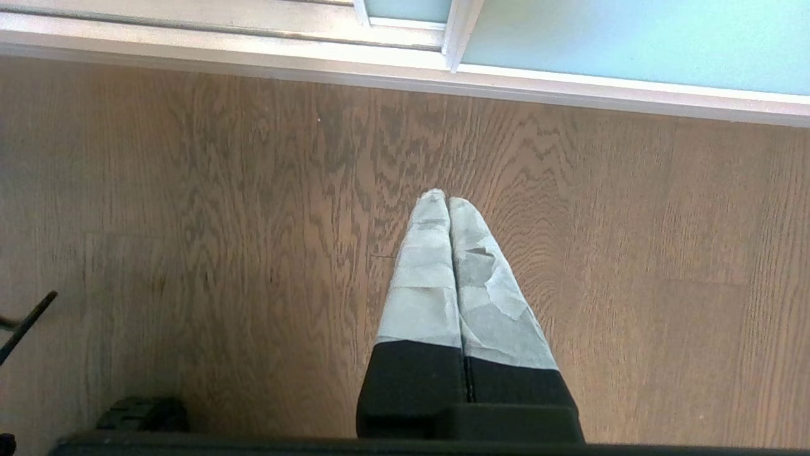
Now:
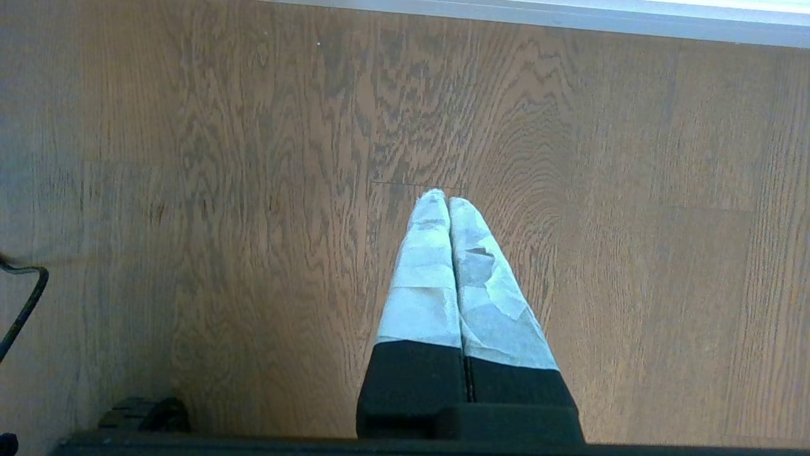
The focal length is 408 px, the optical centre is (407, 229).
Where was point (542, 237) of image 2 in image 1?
[539, 309]
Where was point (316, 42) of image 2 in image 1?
[317, 118]
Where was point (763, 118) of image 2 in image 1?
[758, 193]
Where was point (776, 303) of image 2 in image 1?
[769, 372]
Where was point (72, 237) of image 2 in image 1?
[74, 307]
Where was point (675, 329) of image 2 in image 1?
[669, 398]
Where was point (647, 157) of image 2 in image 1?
[643, 231]
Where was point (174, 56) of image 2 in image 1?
[176, 131]
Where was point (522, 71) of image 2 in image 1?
[521, 148]
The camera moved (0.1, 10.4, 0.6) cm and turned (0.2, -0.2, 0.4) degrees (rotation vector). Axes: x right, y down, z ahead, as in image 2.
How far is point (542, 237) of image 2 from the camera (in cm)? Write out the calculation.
Match in image 1: (539, 309)
Lens distortion: small
Corrected for the turn = (539, 309) rotated by (-0.2, 0.2, -0.4) degrees = (541, 310)
Disparity in y = 310 - 237 = 73 px
Pixels from centre = 310 - 229 = 81 px
Depth = (focal length * move down - pixels from centre * move ahead) / disparity = (408 * 10.4 - 81 * 0.6) / 73 = (4243.2 - 48.6) / 73 = 4194.6 / 73 = 57.5 cm
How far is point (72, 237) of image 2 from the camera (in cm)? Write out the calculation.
Match in image 1: (74, 307)
Lens distortion: small
Corrected for the turn = (74, 307) rotated by (-0.2, 0.2, -0.4) degrees = (77, 311)
Disparity in y = 311 - 237 = 74 px
Pixels from centre = 311 - 229 = 82 px
Depth = (focal length * move down - pixels from centre * move ahead) / disparity = (408 * 10.4 - 82 * 0.6) / 74 = (4243.2 - 49.2) / 74 = 4194 / 74 = 56.7 cm
